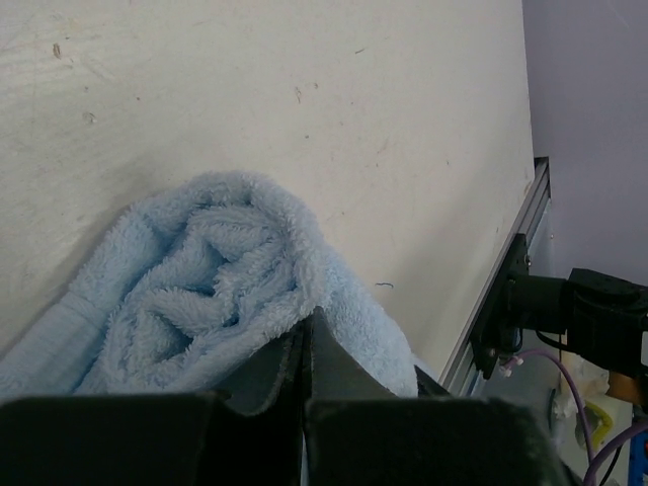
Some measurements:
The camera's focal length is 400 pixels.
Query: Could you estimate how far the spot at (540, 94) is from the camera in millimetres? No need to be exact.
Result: ~589 mm
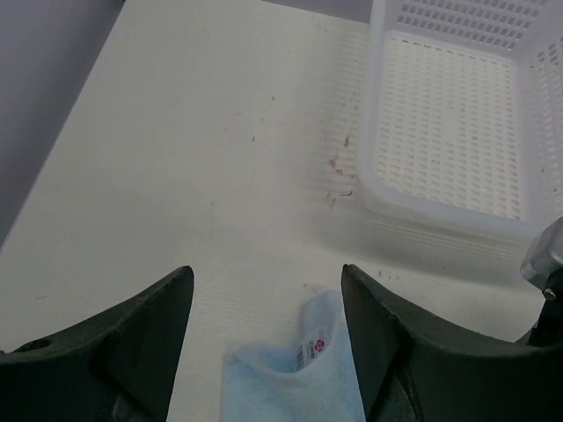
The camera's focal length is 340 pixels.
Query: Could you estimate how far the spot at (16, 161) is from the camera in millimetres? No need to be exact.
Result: ~342 mm
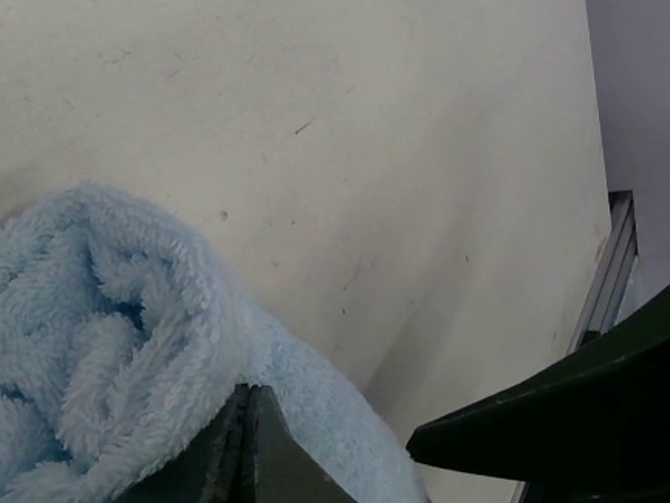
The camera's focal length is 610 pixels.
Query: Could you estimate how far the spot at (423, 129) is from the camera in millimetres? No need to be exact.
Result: ~271 mm
